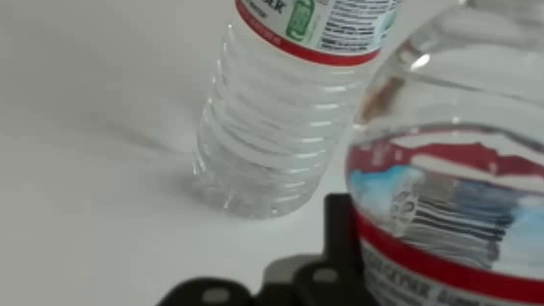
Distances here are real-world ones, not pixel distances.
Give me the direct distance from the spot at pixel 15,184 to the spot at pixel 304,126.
Approx. 5.0 inches
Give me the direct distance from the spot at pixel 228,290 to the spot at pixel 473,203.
Approx. 1.8 inches
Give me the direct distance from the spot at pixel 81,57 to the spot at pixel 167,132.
Approx. 2.6 inches
